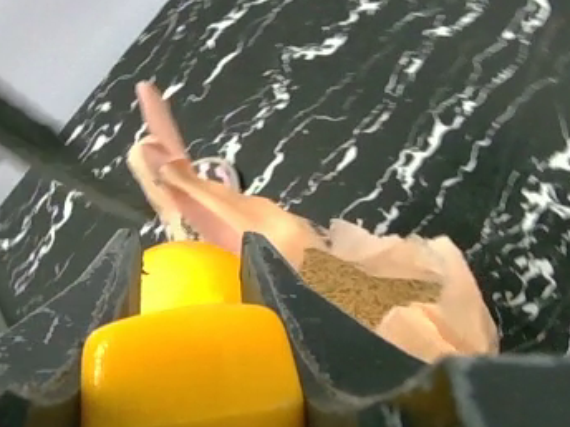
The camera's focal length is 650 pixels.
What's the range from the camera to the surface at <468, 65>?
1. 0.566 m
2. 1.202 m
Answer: 1
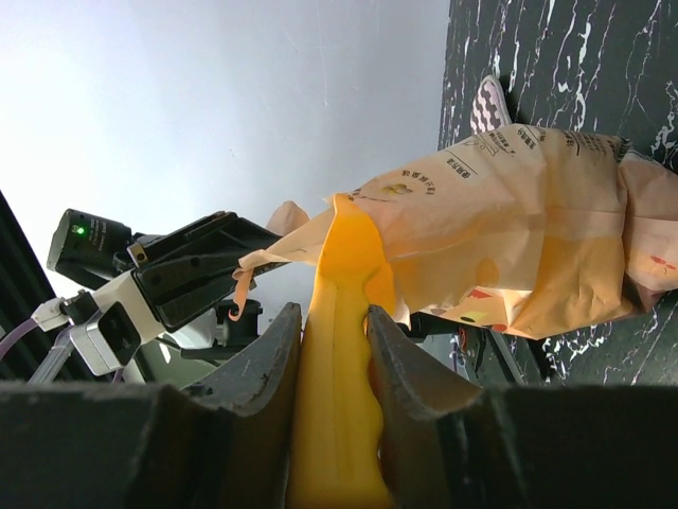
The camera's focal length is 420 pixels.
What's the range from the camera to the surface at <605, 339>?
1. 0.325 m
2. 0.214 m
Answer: 1
